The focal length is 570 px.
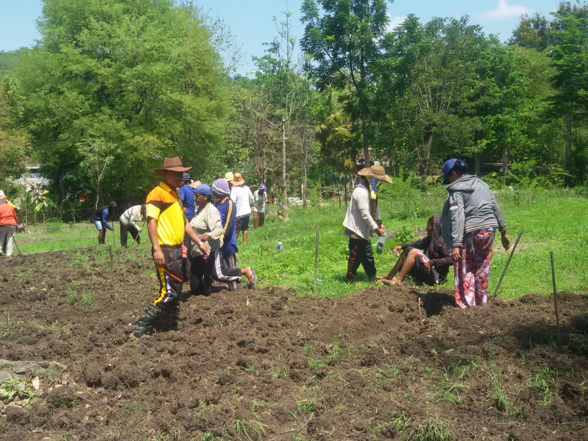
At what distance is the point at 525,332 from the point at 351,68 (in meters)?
15.5

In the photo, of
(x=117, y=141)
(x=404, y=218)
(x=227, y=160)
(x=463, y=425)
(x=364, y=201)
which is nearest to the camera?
(x=463, y=425)

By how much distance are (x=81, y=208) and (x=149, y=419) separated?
3181 centimetres

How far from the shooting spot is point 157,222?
610cm

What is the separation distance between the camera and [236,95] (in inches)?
1461

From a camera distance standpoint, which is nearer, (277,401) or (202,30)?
(277,401)

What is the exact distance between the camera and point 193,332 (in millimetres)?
6290

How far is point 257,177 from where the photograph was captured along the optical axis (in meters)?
33.4

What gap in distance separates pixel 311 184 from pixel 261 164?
299 inches

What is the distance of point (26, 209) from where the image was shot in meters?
29.9

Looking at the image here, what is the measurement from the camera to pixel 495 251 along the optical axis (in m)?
10.3

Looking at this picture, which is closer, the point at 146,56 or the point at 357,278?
the point at 357,278

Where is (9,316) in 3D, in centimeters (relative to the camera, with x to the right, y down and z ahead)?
(-379, 128, 742)

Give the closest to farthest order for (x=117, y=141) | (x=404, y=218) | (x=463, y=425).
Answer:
(x=463, y=425) → (x=404, y=218) → (x=117, y=141)

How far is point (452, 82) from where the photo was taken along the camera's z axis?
115 feet

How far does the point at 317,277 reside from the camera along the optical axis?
938cm

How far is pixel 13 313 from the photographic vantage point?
25.0ft

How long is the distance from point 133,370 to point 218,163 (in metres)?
33.5

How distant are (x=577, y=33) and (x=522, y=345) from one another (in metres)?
20.4

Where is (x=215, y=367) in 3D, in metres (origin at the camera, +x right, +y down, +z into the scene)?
(-0.72, 1.36, 5.27)

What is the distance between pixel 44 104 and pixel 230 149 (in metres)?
11.4

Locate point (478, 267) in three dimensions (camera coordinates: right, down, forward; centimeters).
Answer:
(202, 52, 644)

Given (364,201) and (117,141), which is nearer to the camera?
(364,201)
